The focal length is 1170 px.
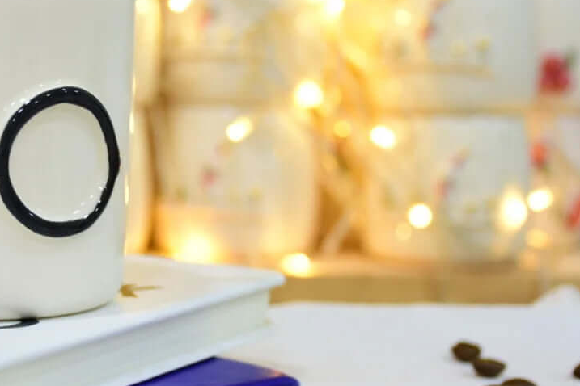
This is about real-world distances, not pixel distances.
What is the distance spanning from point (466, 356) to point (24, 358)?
0.89 feet

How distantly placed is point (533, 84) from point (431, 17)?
0.11 meters

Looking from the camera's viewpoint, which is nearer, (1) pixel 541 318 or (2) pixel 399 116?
(1) pixel 541 318

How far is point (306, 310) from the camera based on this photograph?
655 millimetres

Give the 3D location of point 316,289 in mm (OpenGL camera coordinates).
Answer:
(21, -80, -978)

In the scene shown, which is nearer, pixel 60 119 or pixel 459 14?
pixel 60 119

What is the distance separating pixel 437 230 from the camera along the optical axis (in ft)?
3.35

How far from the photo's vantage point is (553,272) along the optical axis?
1037mm

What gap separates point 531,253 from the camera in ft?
3.63

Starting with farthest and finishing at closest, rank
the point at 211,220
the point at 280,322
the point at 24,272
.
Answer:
1. the point at 211,220
2. the point at 280,322
3. the point at 24,272

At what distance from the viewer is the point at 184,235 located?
0.99m

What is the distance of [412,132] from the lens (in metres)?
1.03

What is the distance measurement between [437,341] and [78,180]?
255 millimetres

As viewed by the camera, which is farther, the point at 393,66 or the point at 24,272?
the point at 393,66

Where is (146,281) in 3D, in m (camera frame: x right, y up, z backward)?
(-0.06, -0.04, -0.48)

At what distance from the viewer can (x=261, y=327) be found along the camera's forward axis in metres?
0.49

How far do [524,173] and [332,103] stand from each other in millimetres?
177

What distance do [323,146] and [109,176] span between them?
0.64m

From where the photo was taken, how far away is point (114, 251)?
1.43 ft

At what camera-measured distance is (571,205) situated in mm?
1144

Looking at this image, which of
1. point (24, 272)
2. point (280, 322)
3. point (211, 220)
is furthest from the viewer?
point (211, 220)

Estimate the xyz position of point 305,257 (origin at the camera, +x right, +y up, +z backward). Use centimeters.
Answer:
(1, -6, -102)

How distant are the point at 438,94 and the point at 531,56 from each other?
90mm
